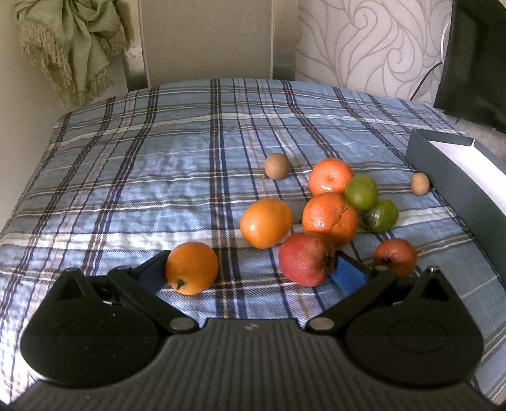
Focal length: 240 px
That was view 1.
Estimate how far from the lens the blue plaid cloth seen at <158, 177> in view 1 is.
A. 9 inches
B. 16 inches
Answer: A
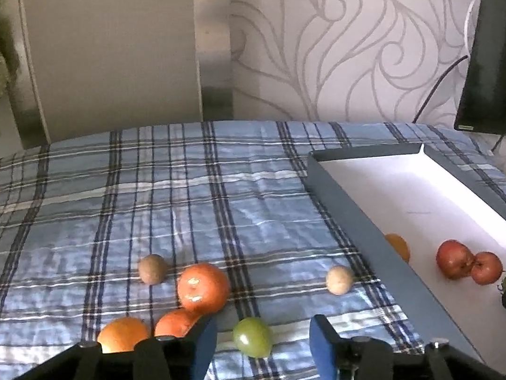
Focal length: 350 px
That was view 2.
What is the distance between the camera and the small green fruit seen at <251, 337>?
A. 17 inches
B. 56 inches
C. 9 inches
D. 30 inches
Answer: C
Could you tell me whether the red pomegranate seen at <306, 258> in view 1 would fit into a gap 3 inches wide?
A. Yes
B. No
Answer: A
